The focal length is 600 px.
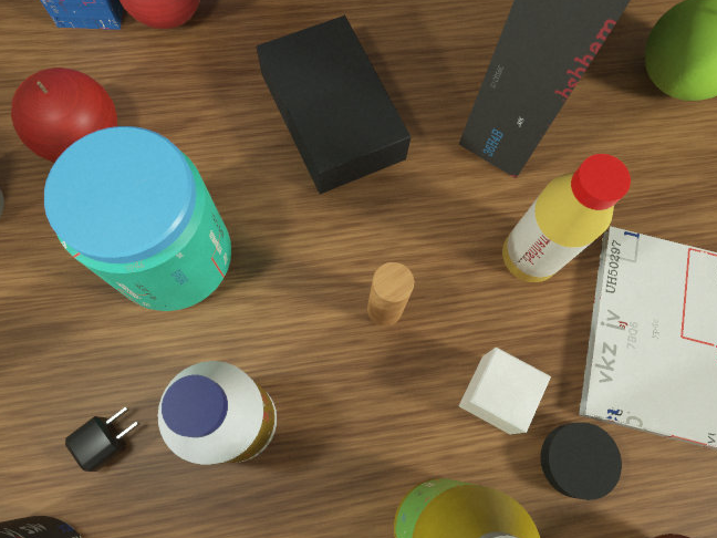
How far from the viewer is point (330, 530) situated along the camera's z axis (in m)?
0.403

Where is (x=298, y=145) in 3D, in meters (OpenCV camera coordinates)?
(-0.048, -0.098, 0.477)

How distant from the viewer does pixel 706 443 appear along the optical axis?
1.366 feet

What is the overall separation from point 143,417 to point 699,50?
1.630ft

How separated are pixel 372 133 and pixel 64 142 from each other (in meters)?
0.220

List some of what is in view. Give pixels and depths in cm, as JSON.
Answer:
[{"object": "cap", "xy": [581, 461], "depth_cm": 40.5}, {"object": "plug", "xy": [97, 442], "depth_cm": 39.4}, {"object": "bottle", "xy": [565, 218], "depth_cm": 36.2}, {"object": "cube", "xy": [505, 392], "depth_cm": 39.4}]

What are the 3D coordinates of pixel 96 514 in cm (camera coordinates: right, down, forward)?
(-17.4, 16.3, 40.3)

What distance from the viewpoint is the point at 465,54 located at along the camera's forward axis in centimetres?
52.2

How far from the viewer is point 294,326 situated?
44.5 cm

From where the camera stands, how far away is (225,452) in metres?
0.323

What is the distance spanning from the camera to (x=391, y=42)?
52.3 cm

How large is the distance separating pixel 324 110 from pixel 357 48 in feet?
0.204

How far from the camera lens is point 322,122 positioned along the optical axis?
0.454 meters

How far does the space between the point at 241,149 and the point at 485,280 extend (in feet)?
0.726

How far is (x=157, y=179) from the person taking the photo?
34.6 centimetres
